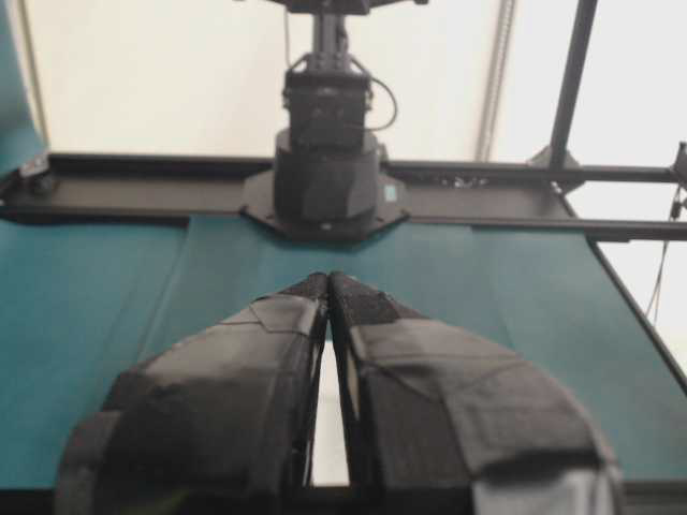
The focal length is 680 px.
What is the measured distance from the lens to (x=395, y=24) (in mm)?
1245

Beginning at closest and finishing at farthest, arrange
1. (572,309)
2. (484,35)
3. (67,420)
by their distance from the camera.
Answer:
(67,420) → (572,309) → (484,35)

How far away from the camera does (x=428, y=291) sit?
661mm

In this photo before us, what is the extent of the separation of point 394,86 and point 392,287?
2.389ft

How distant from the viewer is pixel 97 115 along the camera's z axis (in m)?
1.34

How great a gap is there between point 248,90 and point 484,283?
30.49 inches

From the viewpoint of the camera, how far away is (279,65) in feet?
4.20

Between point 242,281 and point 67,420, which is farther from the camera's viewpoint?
point 242,281

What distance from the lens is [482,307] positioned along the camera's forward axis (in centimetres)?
64.2

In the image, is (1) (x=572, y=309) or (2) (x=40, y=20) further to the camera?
(2) (x=40, y=20)

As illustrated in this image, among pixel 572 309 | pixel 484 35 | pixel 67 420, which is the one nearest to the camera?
pixel 67 420

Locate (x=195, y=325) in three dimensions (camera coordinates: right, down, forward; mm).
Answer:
(-118, 63, 595)

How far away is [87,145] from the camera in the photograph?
136.8cm

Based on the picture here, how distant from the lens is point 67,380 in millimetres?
532

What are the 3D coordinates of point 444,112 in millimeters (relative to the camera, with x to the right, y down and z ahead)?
(219, -273, 1316)

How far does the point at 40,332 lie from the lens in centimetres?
58.6

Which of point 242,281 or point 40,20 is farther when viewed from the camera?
point 40,20

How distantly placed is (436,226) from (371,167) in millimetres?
102

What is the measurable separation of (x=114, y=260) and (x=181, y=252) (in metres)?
0.07

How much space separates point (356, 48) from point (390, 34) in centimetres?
6.6

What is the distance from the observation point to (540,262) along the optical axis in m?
0.72

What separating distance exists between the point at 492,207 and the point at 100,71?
854 mm

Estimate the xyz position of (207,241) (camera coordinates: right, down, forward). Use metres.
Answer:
(-0.131, -0.012, 0.724)
